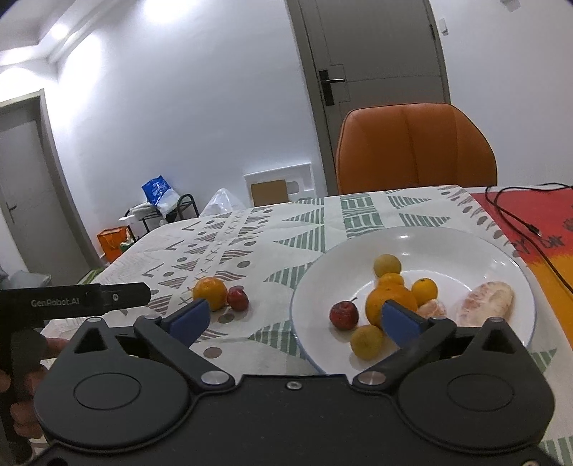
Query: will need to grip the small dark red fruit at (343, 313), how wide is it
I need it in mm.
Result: The span of the small dark red fruit at (343, 313) from edge to edge is 25 mm.
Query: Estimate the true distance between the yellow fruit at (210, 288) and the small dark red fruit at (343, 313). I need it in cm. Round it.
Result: As the crow flies, the yellow fruit at (210, 288) to the small dark red fruit at (343, 313) is 15 cm.
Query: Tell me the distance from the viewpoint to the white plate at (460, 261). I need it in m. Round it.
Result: The white plate at (460, 261) appears at a camera distance of 0.23 m.
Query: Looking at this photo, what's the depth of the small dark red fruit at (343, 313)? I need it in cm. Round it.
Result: The small dark red fruit at (343, 313) lies at roughly 21 cm from the camera.
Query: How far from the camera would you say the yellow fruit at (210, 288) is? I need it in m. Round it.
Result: Looking through the camera, the yellow fruit at (210, 288) is about 0.28 m away.
